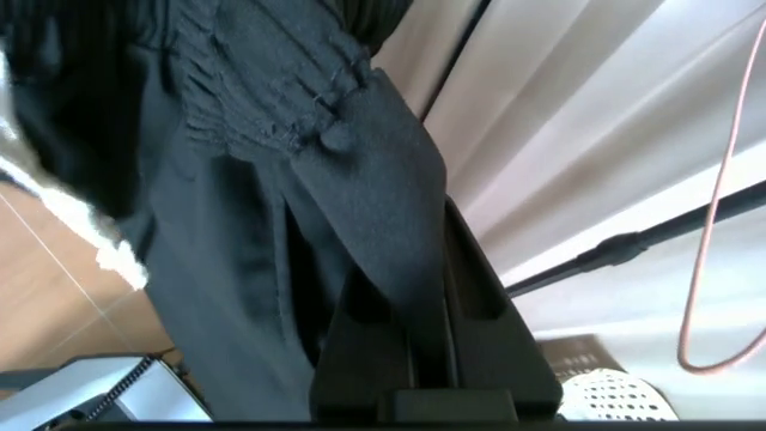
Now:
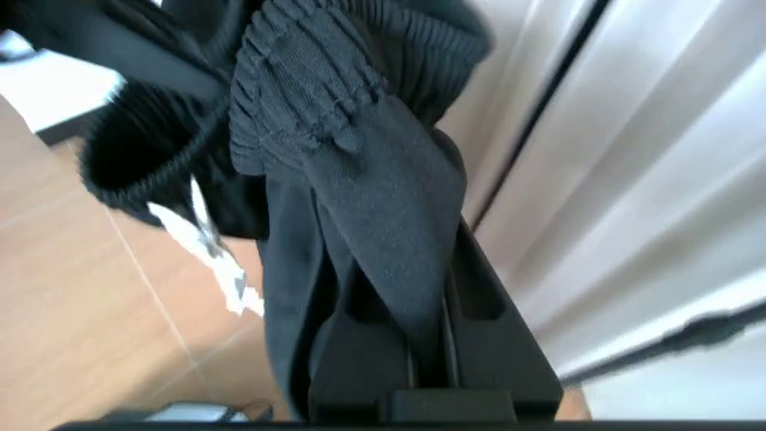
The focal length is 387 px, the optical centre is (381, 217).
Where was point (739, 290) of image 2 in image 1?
[640, 210]
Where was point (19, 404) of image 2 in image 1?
out of view
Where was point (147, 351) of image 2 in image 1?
[39, 304]
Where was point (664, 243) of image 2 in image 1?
[582, 168]
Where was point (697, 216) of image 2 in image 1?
[614, 140]
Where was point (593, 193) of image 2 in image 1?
[519, 117]
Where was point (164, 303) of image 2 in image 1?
[53, 249]
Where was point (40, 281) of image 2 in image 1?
out of view
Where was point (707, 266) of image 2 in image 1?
[617, 189]
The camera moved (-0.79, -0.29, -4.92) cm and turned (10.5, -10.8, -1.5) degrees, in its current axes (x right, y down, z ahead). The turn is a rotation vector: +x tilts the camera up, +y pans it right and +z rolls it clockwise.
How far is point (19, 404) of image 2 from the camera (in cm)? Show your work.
Same point in image 1: out of view, so can't triangulate
Depth by eye ≈ 100.1 cm
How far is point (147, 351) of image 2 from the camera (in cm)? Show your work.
Same point in image 1: (39, 304)
Lens distortion: too large to triangulate
Depth by eye ≈ 109.3 cm
